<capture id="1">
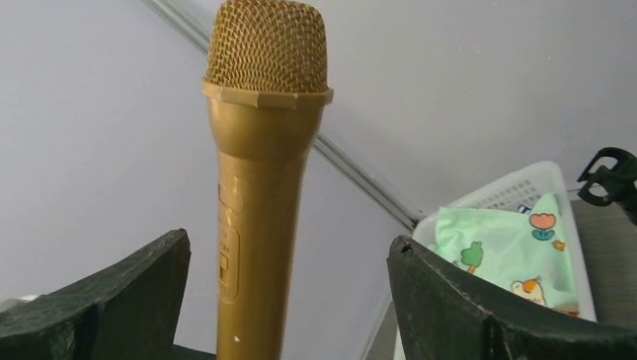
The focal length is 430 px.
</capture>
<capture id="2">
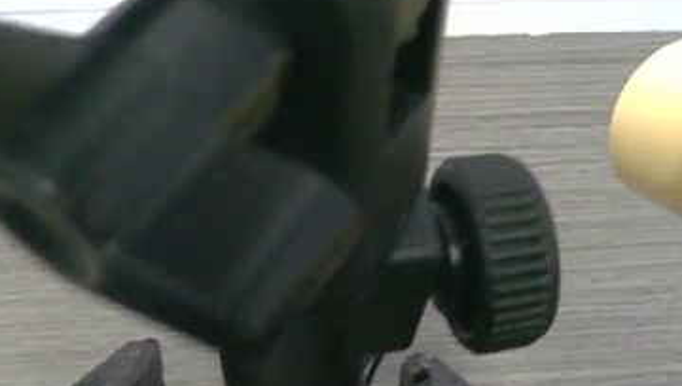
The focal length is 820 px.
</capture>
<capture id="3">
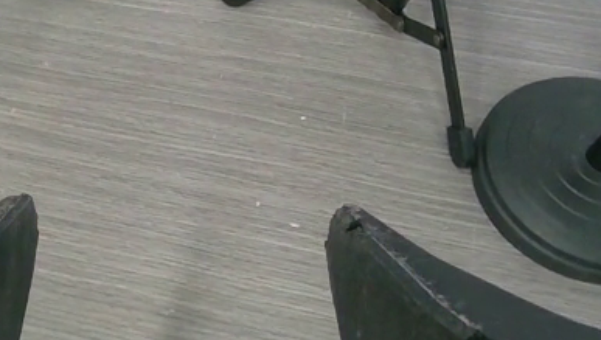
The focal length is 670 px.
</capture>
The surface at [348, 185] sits 36 centimeters from the camera.
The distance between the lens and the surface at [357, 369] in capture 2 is 10 centimeters.
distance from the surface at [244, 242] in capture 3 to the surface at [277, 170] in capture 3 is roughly 4 centimeters
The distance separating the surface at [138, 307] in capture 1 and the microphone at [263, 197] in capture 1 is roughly 7 centimeters.
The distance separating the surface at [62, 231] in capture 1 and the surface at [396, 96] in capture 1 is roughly 60 centimeters.
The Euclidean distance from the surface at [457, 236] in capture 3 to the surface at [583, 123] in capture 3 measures 9 centimeters.
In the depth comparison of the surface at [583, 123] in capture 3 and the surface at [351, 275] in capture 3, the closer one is the surface at [351, 275] in capture 3.
